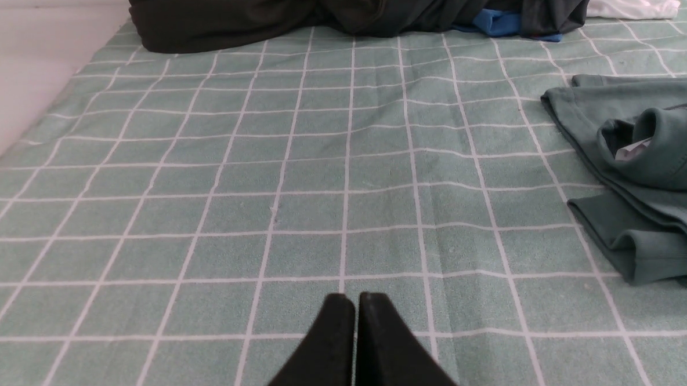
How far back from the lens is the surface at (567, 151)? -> Around 38.3 cm.
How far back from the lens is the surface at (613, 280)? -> Around 28.6 cm.
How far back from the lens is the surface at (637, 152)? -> Around 30.7 cm.
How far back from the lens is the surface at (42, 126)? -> Around 45.8 cm.
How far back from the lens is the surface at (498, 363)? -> Around 25.1 cm.
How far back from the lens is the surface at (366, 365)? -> Around 9.8 cm.
